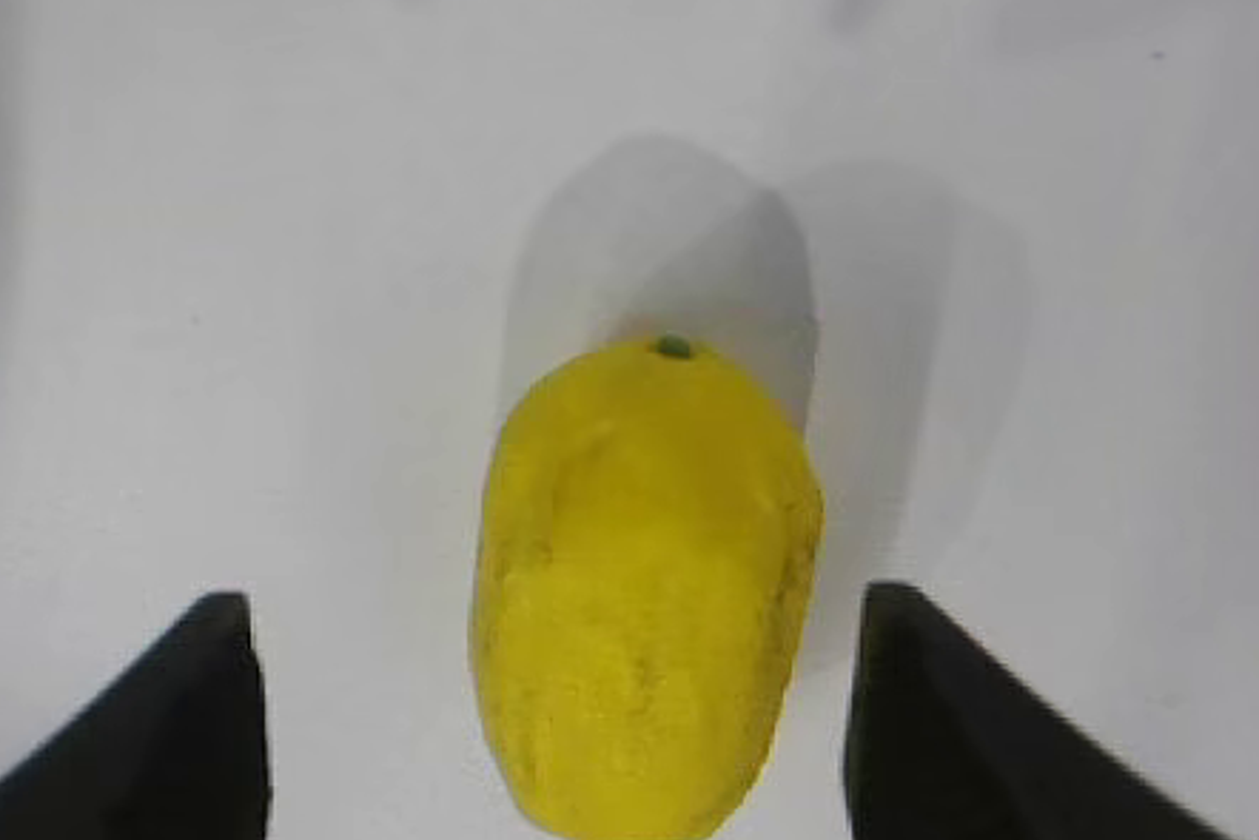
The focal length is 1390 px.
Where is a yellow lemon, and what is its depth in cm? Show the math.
Location: (650, 499)
Opposite edges: (479, 567), (802, 621)
Size in pixels = √((802 − 479)² + (621 − 567)²) = 327 px
Actual size ≈ 4.1 cm
Depth = focal length × actual size / size in pixels = 1390 × 4.1 / 327 = 17.4 cm
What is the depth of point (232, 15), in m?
0.198
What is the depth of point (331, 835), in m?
0.229
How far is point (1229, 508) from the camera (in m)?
0.197
